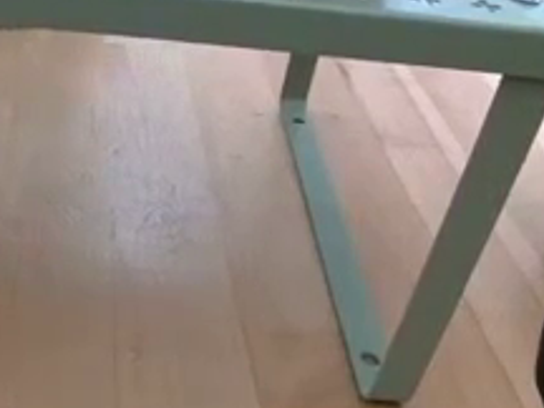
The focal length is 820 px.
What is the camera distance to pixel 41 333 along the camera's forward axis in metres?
0.271

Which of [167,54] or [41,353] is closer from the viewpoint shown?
[41,353]

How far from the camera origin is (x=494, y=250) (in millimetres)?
369

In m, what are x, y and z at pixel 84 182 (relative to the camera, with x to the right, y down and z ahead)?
(-0.082, -0.009, 0.349)

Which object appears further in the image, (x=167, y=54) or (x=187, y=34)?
(x=167, y=54)

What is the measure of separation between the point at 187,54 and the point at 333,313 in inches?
8.70

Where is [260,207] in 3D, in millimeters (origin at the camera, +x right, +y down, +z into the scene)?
(-6, 2, 361)

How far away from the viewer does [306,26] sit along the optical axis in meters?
0.191

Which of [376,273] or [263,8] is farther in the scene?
[376,273]

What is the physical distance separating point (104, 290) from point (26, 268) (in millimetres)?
31

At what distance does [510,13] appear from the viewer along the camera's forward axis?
207 mm

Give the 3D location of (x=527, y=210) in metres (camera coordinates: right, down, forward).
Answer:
(0.120, 0.003, 0.403)

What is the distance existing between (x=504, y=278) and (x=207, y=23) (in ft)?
0.692

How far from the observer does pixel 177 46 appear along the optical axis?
0.483 meters

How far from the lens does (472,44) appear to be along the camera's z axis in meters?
0.199

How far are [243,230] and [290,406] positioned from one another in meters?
0.096

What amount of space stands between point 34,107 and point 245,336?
176 mm

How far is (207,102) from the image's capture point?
0.432 m

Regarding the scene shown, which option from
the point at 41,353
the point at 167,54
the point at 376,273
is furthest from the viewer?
the point at 167,54

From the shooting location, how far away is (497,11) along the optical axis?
0.207 metres

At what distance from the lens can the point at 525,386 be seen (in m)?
0.299

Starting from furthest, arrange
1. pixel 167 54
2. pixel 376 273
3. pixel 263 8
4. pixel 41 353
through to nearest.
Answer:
pixel 167 54, pixel 376 273, pixel 41 353, pixel 263 8

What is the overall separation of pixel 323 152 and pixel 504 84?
204 mm
